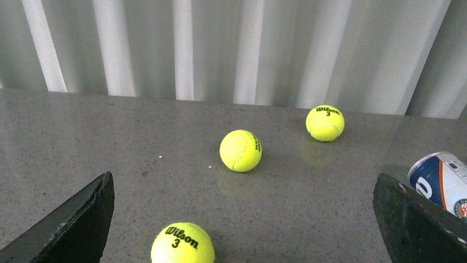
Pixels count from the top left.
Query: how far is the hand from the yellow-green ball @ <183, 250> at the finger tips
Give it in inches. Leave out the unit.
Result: 9.6
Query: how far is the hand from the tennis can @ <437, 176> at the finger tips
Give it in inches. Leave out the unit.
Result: 16.7
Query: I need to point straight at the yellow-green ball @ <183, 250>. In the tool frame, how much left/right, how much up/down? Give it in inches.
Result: 1.5 left, 8.0 down
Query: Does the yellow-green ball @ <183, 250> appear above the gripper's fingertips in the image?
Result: no
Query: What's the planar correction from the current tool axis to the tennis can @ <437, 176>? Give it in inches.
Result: 11.2 right, 7.9 down
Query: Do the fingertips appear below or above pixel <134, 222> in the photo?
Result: above
